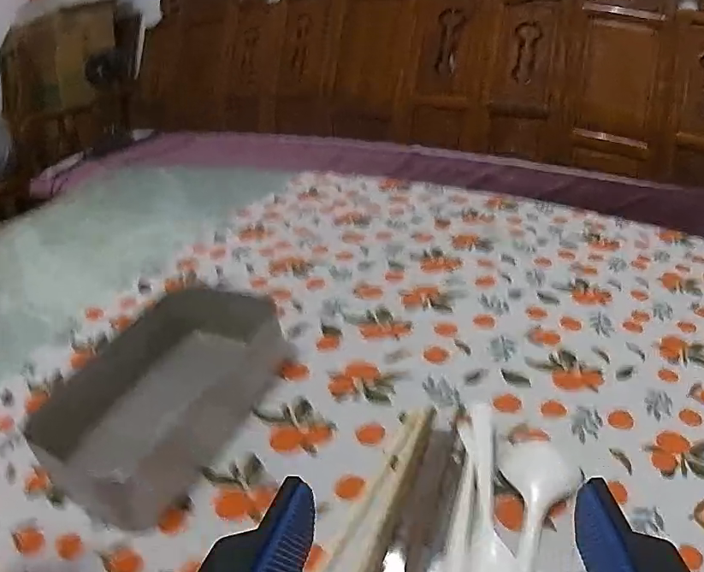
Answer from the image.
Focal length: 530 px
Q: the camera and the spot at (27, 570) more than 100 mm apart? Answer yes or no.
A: yes
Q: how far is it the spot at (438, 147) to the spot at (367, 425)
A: 1173 mm
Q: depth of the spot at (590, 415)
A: 352 mm
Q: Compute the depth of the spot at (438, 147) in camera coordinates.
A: 1412 mm
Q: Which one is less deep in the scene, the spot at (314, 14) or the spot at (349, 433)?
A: the spot at (349, 433)
